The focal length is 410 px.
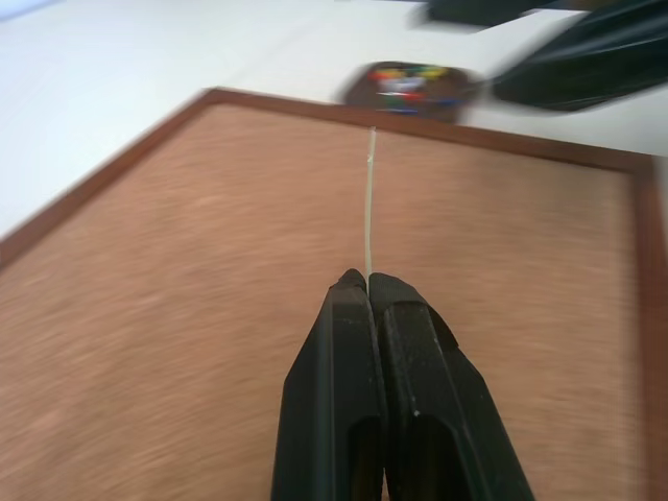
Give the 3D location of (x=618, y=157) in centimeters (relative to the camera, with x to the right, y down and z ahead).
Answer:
(15.9, -5.4, 22.8)

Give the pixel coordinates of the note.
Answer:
(367, 198)

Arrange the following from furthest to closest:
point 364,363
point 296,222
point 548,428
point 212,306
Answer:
point 296,222 > point 212,306 > point 548,428 > point 364,363

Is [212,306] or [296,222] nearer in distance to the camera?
[212,306]

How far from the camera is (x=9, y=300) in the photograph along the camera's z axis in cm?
18.6

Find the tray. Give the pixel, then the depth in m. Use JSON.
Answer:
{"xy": [412, 84], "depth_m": 0.323}

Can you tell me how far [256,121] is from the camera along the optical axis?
0.959 ft

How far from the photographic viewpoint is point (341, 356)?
63 mm

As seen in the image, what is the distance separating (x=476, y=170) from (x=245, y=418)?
0.178m

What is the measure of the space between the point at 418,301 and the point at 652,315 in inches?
5.24

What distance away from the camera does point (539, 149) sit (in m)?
0.240

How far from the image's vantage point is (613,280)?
17.1 centimetres

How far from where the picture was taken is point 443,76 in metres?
0.329

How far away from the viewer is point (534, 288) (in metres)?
0.170

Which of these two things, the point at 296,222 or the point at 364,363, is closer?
the point at 364,363

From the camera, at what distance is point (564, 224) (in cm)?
19.7

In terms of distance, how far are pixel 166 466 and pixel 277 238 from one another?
108 mm

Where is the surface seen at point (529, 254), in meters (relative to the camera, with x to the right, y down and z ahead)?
(0.087, 0.000, 0.184)

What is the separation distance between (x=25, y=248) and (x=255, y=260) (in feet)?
0.406
